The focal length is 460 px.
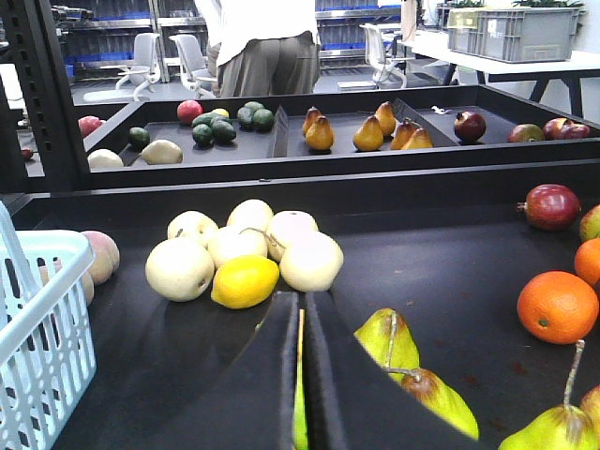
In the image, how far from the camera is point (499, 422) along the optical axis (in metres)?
0.427

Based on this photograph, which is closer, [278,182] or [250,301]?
[250,301]

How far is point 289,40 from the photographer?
1812 mm

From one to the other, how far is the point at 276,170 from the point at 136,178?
0.273 m

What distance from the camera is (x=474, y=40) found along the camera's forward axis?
2438 mm

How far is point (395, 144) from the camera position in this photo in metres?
1.115

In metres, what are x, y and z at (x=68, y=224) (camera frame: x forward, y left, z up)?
(0.828, 0.403, -0.024)

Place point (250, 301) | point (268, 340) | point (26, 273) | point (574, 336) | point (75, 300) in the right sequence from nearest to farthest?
1. point (268, 340)
2. point (26, 273)
3. point (75, 300)
4. point (574, 336)
5. point (250, 301)

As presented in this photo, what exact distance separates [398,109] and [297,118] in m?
0.338

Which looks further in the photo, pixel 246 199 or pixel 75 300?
pixel 246 199

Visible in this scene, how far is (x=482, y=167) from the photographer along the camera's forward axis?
856 millimetres

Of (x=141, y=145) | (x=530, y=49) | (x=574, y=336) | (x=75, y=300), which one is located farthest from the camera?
(x=530, y=49)

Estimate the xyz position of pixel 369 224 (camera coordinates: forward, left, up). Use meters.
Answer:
(0.816, -0.128, -0.024)

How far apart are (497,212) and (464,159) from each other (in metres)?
0.158

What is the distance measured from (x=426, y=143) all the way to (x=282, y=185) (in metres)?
0.387

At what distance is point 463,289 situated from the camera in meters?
0.624

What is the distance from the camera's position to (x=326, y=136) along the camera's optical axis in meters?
1.194

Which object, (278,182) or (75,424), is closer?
(75,424)

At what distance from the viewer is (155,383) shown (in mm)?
488

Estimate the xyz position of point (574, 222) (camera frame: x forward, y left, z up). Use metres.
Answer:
(0.786, -0.467, -0.020)

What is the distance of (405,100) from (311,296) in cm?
159.6

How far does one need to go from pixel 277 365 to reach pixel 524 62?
7.938 feet

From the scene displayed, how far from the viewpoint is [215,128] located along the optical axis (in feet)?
4.306
